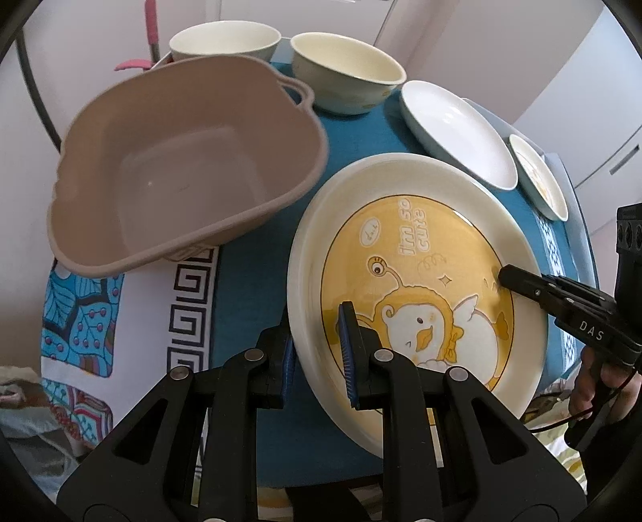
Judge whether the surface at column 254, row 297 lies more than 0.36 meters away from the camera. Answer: nope
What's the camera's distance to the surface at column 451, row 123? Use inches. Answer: 11.2 inches
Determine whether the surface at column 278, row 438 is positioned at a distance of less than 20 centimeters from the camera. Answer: yep
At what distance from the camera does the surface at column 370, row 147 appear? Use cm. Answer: 21.9 centimeters
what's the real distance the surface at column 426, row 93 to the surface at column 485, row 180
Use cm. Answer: 15.9 centimeters
